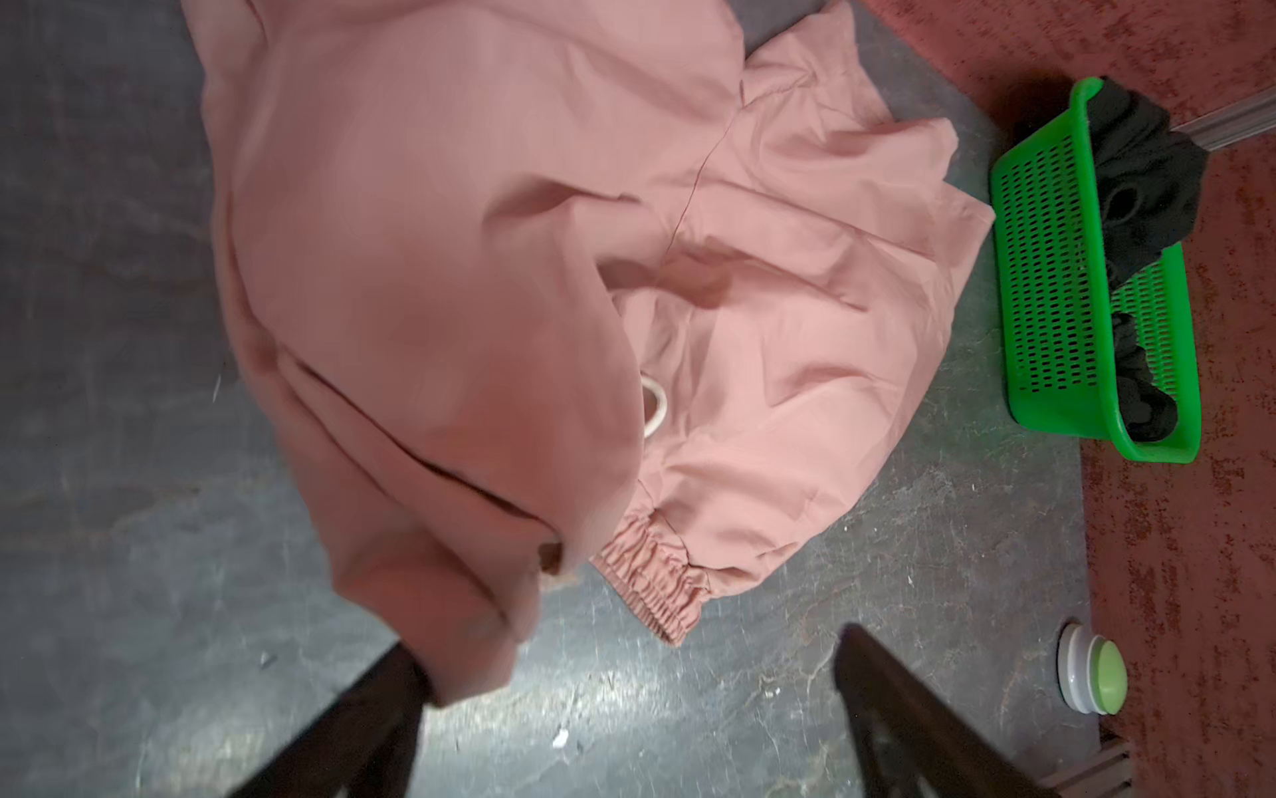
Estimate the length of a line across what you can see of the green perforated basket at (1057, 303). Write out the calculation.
Physical span: about 33.2 cm
Edge pixels: (1076, 84), (1108, 439)
Span in the image = sqrt((1108 - 1076)^2 + (439 - 84)^2) = 356 px
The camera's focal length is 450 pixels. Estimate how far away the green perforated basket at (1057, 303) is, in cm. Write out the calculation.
Depth = focal length * physical span / span in the image = 450 * 33.2 / 356 = 42.0 cm
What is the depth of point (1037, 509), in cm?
52.3
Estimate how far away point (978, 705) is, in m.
0.427
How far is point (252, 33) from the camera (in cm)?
19.3
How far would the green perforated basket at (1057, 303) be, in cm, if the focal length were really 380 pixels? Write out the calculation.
Depth = focal length * physical span / span in the image = 380 * 33.2 / 356 = 35.4 cm
